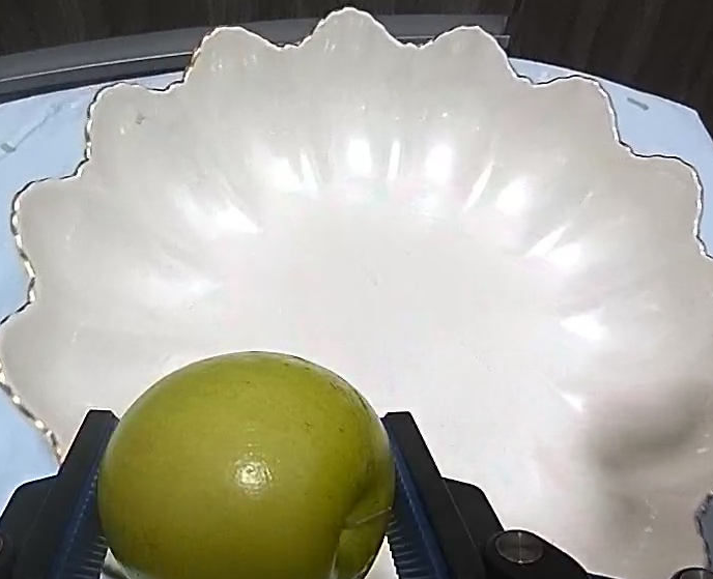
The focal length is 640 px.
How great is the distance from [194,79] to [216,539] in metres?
0.233

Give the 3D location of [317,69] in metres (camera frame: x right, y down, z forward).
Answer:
(-0.016, -0.104, 0.290)

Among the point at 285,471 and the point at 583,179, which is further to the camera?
the point at 583,179

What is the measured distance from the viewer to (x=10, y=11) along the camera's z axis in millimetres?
403

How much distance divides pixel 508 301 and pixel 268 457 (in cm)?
21.8

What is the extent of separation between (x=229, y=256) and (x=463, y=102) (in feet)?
0.449

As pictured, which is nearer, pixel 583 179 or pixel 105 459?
pixel 105 459

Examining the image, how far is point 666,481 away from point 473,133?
0.604 ft

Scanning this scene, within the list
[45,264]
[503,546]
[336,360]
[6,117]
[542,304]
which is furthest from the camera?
[6,117]

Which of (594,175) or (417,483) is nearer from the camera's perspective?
(417,483)

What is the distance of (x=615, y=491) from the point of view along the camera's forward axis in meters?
0.222

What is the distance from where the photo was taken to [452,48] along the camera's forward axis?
0.970ft

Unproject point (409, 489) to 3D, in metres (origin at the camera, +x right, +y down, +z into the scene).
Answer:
(0.009, 0.030, 0.093)

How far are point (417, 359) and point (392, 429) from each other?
0.153 m

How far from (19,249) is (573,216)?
24.3 cm

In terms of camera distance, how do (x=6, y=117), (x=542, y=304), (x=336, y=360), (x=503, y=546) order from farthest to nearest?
1. (x=6, y=117)
2. (x=542, y=304)
3. (x=336, y=360)
4. (x=503, y=546)

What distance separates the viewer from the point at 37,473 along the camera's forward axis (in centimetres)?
21.3

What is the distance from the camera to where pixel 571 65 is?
600 mm

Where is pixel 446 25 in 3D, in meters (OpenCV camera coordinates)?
(0.085, -0.230, 0.526)

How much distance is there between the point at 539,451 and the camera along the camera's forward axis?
244 mm

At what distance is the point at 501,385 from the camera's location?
260mm

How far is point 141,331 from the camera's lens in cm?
23.9

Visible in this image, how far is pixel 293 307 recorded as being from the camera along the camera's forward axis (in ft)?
0.885
